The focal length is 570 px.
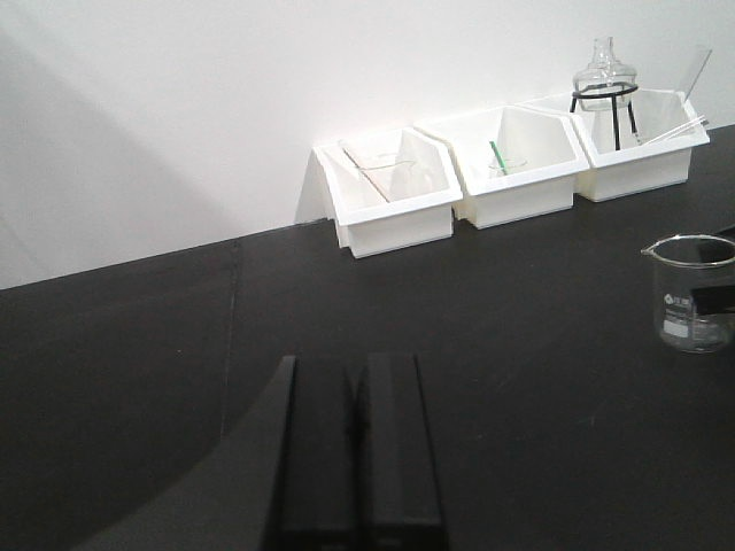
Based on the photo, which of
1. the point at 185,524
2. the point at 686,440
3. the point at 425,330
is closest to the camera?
the point at 185,524

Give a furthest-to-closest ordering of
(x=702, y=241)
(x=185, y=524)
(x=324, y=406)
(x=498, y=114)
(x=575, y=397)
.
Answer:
(x=498, y=114) → (x=702, y=241) → (x=575, y=397) → (x=324, y=406) → (x=185, y=524)

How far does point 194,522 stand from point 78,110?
82.3 cm

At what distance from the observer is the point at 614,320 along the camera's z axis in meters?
0.464

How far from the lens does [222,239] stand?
0.865 meters

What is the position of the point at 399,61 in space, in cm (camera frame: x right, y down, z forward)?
(6.3, -27.5, 82.8)

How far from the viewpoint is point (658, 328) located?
1.385 ft

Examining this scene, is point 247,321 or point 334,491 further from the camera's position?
point 247,321

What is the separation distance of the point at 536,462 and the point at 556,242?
34.1cm

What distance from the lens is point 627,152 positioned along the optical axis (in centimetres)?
68.9

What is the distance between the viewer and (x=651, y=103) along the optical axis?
30.09 inches

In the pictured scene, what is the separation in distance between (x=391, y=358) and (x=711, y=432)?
1.032 ft

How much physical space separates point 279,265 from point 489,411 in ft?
1.287

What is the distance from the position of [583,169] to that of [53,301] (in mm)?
690

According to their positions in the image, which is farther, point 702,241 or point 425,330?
point 425,330

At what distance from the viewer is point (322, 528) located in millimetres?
75

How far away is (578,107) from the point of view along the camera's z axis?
76.3 centimetres

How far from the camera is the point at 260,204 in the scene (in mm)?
860

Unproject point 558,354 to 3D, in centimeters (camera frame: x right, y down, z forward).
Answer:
(15.5, 8.0, 43.5)

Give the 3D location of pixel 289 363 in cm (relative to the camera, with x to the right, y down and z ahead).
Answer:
(-1.3, 2.2, 11.2)

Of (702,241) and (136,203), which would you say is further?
(136,203)

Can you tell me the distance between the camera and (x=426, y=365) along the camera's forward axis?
1.491 feet

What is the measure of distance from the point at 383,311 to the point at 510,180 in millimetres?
246
